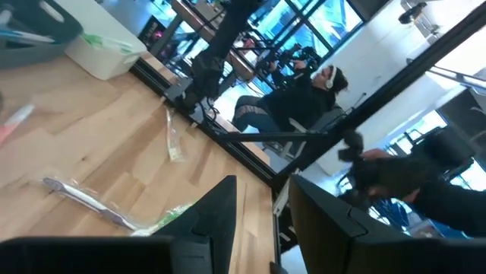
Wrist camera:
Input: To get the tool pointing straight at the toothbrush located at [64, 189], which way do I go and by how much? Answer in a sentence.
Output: The end effector points straight at the toothbrush located at [64, 189] after shifting 0.249 metres to the left and 0.116 metres down.
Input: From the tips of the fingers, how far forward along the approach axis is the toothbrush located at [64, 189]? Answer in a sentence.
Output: Along the tool axis, the toothbrush located at [64, 189] sits beyond the tool tip by 0.183 metres.
